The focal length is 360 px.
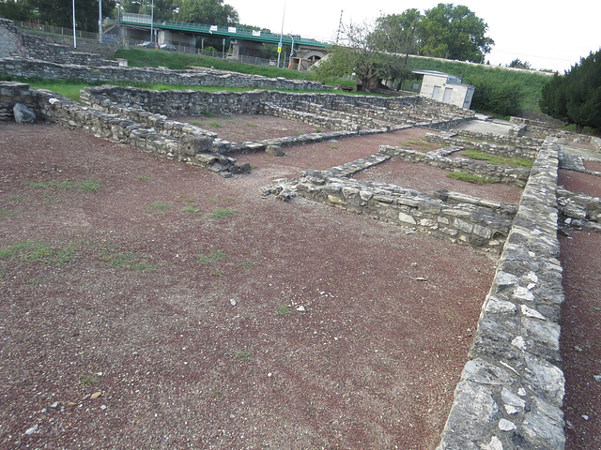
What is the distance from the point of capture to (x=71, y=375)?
107 inches

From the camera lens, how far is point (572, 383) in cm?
326

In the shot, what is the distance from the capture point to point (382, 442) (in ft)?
8.37

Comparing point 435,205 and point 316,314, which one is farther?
point 435,205

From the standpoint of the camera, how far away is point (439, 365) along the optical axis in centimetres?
333

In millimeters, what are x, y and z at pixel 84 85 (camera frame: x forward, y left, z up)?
(14523, 8705, 5608)

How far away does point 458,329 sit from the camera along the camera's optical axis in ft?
12.6

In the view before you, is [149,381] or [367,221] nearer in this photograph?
[149,381]

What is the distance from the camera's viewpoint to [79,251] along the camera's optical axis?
4.36m

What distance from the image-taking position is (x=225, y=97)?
16.2 meters

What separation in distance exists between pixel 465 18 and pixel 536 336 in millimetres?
88912

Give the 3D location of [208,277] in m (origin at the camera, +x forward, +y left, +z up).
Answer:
(4.21, 1.08, -0.62)

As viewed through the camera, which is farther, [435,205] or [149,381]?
[435,205]

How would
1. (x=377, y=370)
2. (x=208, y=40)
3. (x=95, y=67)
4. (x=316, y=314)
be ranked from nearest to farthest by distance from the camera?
(x=377, y=370), (x=316, y=314), (x=95, y=67), (x=208, y=40)

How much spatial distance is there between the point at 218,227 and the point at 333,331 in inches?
107

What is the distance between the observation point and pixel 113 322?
3334mm

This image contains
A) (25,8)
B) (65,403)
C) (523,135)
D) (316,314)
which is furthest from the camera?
(25,8)

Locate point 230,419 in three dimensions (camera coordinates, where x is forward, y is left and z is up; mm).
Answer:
(2562, 496, -1383)

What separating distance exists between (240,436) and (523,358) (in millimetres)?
2222

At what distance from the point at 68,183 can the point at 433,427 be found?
21.6 ft

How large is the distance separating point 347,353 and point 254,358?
850mm

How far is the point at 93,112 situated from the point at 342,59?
97.3 feet

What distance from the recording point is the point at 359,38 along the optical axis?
116 ft
